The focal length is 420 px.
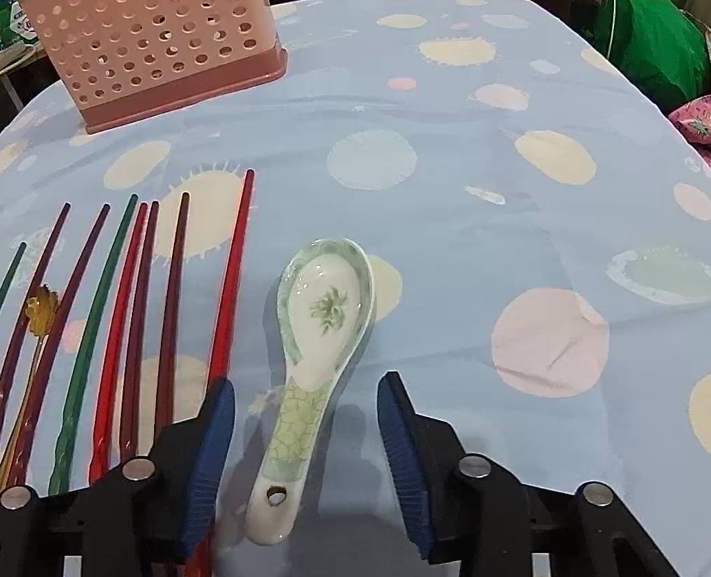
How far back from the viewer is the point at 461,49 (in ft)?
0.969

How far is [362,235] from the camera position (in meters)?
0.189

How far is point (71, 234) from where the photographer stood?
223mm

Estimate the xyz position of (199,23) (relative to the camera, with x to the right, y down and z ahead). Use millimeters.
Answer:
(-107, -192, 247)

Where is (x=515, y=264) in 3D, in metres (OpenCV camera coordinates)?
(0.067, -0.010, 0.170)

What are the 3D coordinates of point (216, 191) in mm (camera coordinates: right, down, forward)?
(-75, -53, 221)

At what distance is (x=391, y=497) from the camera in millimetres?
126

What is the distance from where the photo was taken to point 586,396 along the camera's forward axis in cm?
13.4

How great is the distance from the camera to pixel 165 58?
0.263 metres

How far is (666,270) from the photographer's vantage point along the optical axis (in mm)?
160

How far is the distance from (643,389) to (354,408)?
11.2 cm

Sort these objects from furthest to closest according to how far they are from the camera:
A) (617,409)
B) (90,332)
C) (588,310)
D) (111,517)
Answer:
(90,332), (588,310), (617,409), (111,517)

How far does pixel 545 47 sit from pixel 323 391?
0.338 metres

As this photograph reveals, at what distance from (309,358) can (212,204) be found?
0.369ft

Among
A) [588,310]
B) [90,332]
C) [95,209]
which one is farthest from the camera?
[95,209]

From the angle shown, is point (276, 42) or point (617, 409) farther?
point (276, 42)

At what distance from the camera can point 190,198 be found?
22.1 cm

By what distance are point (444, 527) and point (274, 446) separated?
0.061 m

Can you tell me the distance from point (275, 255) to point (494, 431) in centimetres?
11.9

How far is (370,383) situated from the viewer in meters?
0.150

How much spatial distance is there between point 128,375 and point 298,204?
4.48 inches

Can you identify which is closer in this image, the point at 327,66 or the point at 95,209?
the point at 95,209

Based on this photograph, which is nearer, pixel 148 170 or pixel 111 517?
pixel 111 517
